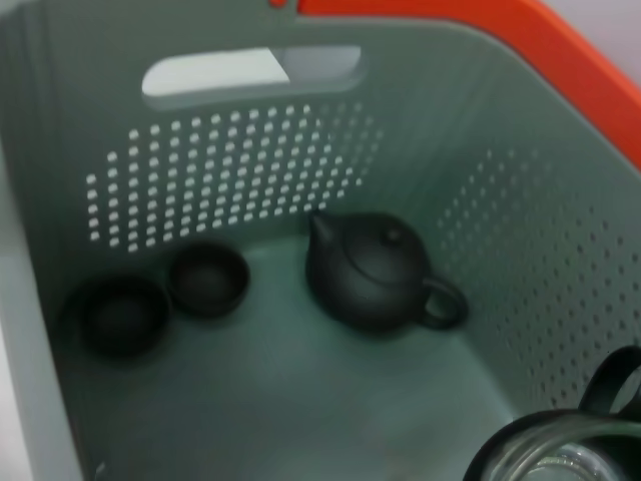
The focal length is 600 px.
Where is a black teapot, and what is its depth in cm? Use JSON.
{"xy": [371, 278], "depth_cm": 35.5}
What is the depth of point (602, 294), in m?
0.305
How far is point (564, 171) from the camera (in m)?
0.306
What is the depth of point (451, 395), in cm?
37.4
